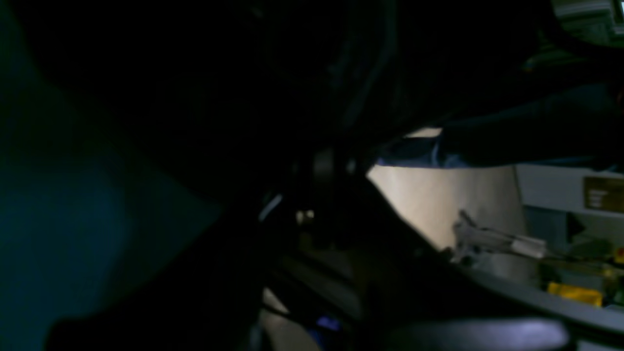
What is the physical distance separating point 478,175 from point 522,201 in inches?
45.11

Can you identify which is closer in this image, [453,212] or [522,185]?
[453,212]

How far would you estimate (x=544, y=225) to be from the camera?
2836 mm

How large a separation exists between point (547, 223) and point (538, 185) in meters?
0.60

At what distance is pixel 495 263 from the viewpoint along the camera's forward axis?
2310mm

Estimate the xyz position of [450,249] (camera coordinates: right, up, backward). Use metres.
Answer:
(0.970, -0.523, -1.926)

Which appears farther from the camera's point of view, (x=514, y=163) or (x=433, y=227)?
(x=433, y=227)

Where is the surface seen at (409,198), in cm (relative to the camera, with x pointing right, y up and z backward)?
(55.3, -12.3, -158.2)

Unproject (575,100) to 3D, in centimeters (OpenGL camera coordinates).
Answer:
(60.9, 18.3, -61.5)

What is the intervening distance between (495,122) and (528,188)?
243.4 centimetres

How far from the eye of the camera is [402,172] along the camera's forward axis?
1.51m

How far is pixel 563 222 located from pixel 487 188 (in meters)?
1.29

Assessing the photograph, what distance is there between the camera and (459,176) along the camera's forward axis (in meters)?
1.91

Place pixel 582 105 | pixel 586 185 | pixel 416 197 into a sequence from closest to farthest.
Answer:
pixel 582 105
pixel 416 197
pixel 586 185

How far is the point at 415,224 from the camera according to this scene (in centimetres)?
164.7

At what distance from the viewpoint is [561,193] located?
2445mm

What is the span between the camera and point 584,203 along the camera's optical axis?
236.7 cm

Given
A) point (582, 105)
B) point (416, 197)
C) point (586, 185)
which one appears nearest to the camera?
point (582, 105)

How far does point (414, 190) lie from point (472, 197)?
0.79 metres

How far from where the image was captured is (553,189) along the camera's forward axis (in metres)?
2.46

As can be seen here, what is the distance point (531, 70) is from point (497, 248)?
1435 mm

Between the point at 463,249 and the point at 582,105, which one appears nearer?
the point at 582,105

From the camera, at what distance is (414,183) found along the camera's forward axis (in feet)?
5.22
